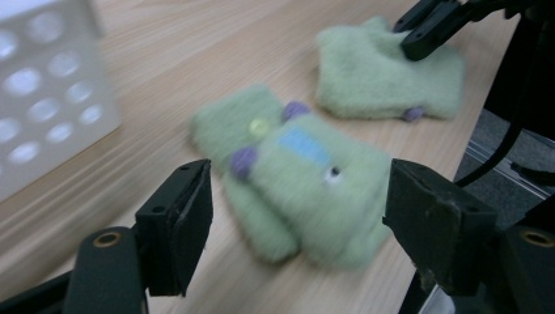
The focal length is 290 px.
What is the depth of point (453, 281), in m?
0.068
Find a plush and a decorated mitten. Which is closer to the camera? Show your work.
Plush: at (305, 175), depth ≈ 13.0 cm
Decorated mitten: at (376, 85), depth ≈ 18.8 cm
Compare the depths: 13.0 < 18.8
Answer: plush
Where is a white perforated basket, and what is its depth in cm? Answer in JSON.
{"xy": [58, 109], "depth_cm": 11.5}
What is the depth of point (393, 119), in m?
0.204
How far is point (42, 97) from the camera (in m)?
0.106
